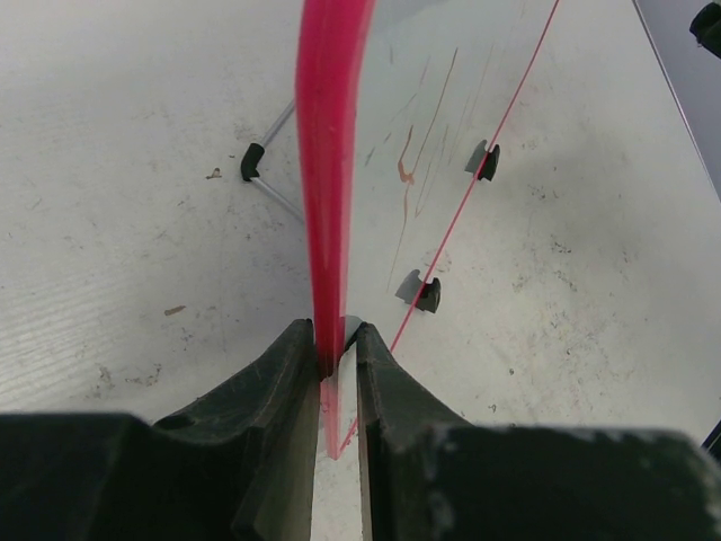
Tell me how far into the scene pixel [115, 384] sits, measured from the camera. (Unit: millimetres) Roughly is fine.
Roughly 259 millimeters.
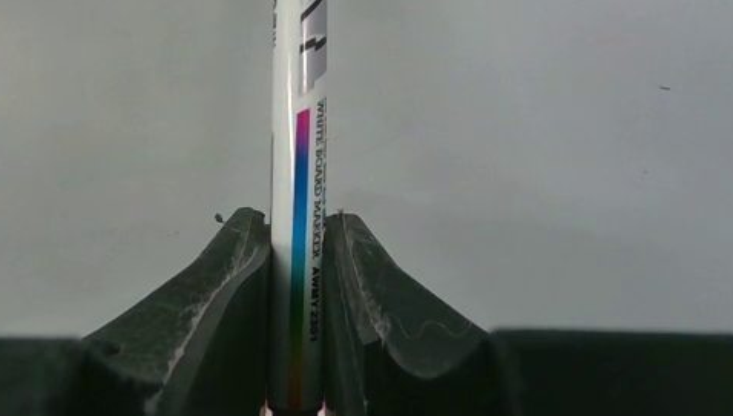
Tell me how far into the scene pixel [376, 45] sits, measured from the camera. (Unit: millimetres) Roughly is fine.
Roughly 166 millimeters.
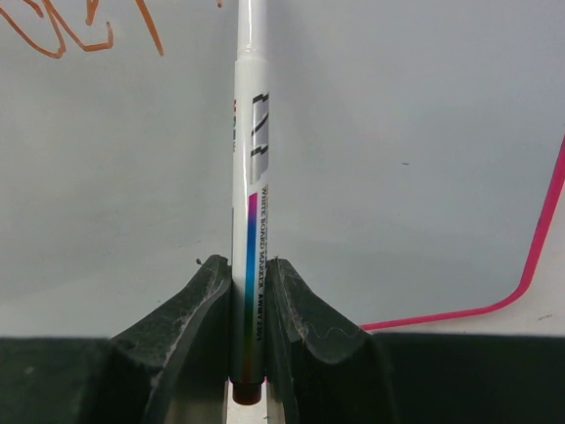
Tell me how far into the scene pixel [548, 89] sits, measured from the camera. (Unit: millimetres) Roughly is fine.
Roughly 167 millimeters.
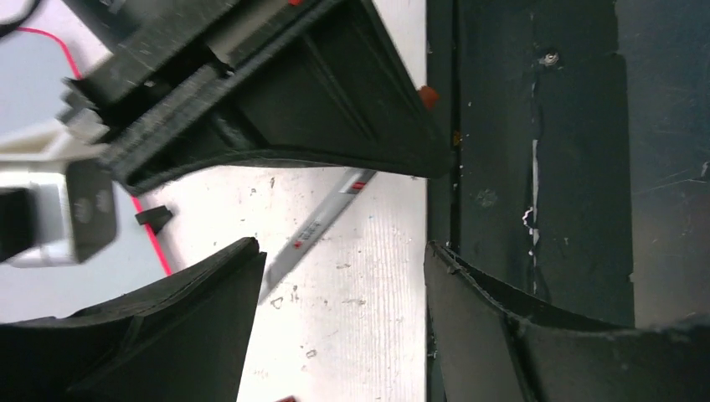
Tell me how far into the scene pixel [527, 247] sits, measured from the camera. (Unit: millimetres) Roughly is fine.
Roughly 304 millimeters.
